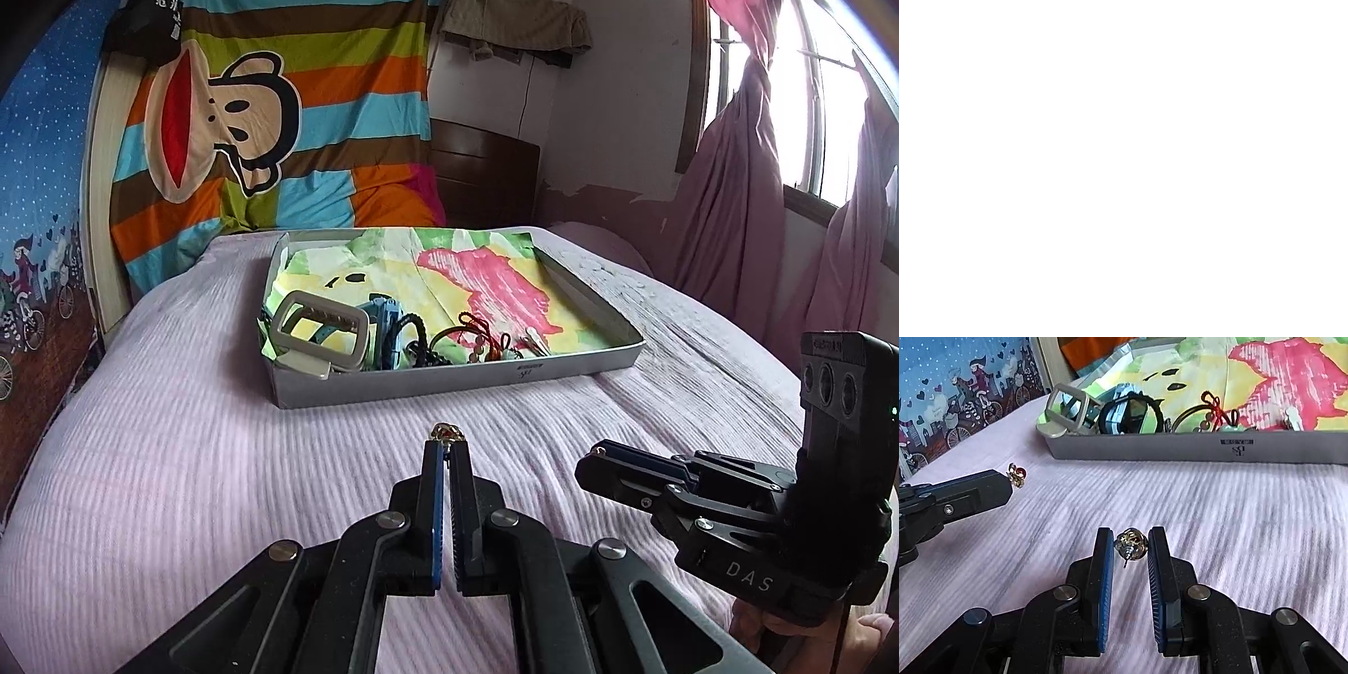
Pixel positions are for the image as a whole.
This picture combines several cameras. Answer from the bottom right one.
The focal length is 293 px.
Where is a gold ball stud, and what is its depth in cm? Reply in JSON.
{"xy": [1132, 540], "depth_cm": 11.4}
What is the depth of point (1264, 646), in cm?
6.2
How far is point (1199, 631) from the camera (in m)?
0.067
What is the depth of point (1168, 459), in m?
0.227
